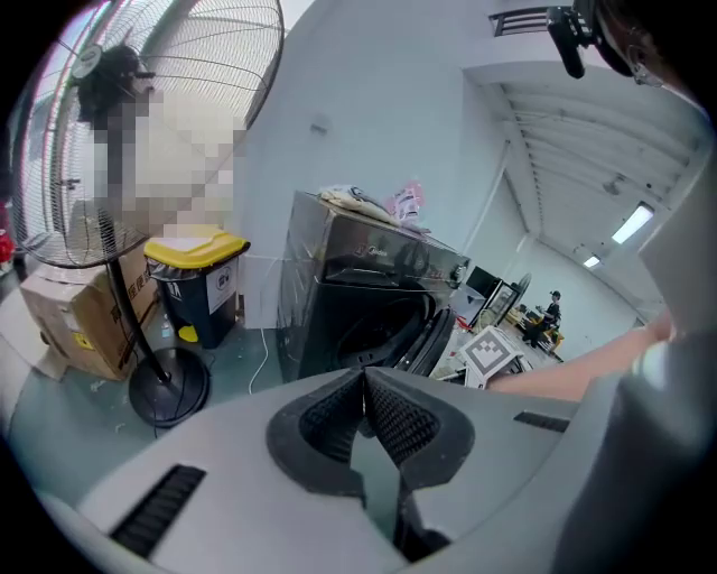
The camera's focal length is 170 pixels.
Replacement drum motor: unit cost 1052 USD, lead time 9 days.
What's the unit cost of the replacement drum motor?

1052 USD

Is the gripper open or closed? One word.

Open

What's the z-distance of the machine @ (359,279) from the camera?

0.360 m

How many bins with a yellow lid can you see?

There is one bin with a yellow lid.

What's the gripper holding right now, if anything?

Nothing, it's empty

